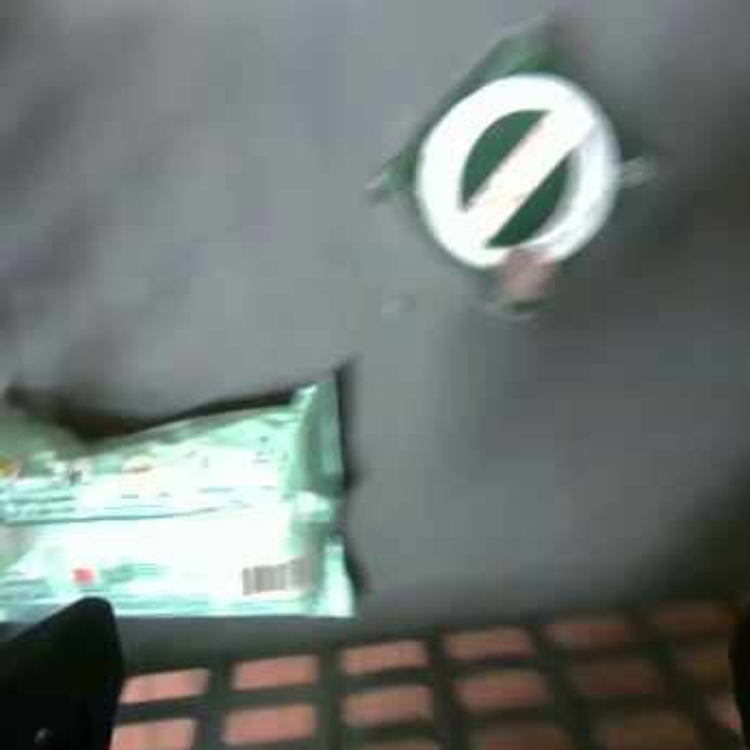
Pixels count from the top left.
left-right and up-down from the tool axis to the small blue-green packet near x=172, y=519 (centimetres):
left 8, down 6
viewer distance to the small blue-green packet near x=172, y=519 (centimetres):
22
